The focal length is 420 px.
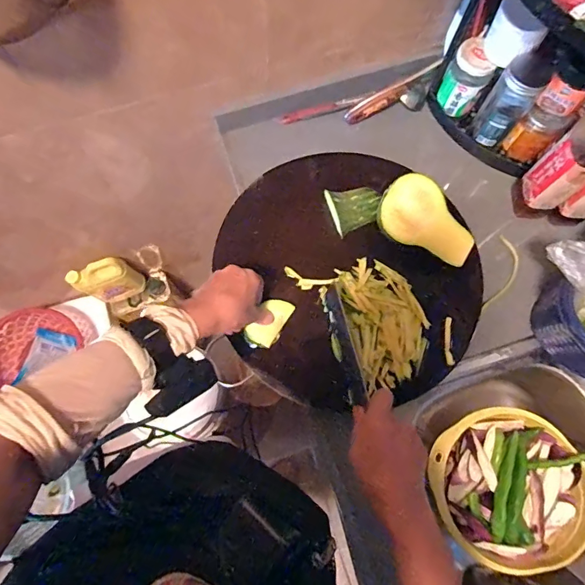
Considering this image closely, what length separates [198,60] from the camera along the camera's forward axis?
586mm

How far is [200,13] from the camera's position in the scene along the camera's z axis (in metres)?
0.52

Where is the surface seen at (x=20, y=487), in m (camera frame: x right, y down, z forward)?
(-0.195, 0.140, 0.297)

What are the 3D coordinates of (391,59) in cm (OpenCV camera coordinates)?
(15.9, -37.5, 67.0)

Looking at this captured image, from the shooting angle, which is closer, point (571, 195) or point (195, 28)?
point (195, 28)

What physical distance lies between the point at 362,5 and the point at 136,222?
2.557ft

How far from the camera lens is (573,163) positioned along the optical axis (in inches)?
21.04

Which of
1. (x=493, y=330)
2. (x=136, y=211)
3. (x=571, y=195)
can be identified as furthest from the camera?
(x=136, y=211)

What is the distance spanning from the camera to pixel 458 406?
2.449ft

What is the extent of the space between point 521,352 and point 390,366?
221 mm

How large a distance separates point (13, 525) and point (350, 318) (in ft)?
1.30

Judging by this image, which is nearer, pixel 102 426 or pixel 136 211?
pixel 102 426

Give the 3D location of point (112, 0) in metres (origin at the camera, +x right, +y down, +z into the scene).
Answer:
(-0.204, -0.330, 0.469)

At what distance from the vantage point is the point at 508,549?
23.56 inches

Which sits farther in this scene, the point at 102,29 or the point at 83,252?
the point at 83,252

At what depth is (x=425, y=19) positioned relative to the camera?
63.1 centimetres

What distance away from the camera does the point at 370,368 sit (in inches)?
21.13

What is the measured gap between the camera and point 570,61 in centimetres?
54.9

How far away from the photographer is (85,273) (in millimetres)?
1007

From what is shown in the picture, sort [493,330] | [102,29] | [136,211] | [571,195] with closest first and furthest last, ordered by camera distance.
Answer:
[102,29]
[571,195]
[493,330]
[136,211]

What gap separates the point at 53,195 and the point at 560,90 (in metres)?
0.84

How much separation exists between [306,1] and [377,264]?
0.35 m

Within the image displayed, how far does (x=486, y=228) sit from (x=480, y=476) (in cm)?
47.6
